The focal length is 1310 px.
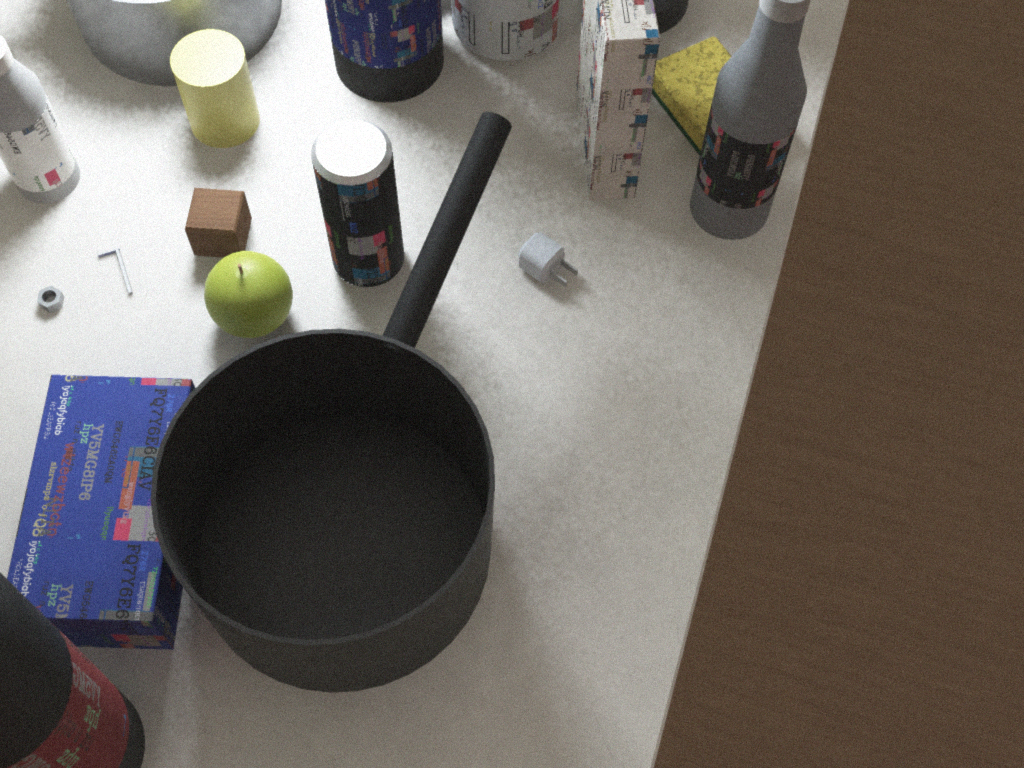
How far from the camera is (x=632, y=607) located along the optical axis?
851 millimetres

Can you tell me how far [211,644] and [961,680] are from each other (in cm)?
125.8

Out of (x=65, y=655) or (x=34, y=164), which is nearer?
(x=65, y=655)

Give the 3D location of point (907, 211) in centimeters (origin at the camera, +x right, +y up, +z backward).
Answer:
(64.2, 28.0, -213.3)

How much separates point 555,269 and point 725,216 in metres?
0.130

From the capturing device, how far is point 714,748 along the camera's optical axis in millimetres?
1734

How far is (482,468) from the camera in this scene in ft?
2.692

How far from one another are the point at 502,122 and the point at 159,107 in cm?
33.1

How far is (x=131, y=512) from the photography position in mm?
814

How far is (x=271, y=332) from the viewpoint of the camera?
0.942m

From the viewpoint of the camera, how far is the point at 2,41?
0.879 meters

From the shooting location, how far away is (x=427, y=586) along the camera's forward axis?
85.2cm

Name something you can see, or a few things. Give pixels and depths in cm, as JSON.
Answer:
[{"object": "box", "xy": [615, 92], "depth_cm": 88.7}]

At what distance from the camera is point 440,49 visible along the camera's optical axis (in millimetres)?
1033

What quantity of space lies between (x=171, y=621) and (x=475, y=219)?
36.9cm

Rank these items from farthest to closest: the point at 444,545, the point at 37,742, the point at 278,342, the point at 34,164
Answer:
the point at 34,164 → the point at 444,545 → the point at 278,342 → the point at 37,742

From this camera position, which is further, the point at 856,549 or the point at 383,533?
the point at 856,549

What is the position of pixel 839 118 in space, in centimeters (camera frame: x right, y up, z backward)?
(55.3, 44.8, -221.9)
